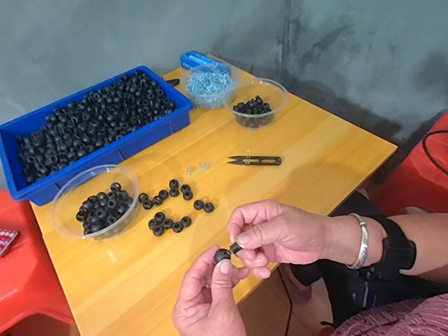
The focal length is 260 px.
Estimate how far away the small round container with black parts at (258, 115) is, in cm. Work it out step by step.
Endpoints: (272, 80), (239, 124)
True size ≈ 12.4 cm
Size in the image = sqrt((272 - 239)^2 + (124 - 80)^2) = 55 px
Depth = focal length * true size / size in the image = 260 * 12.4 / 55 = 58.6 cm
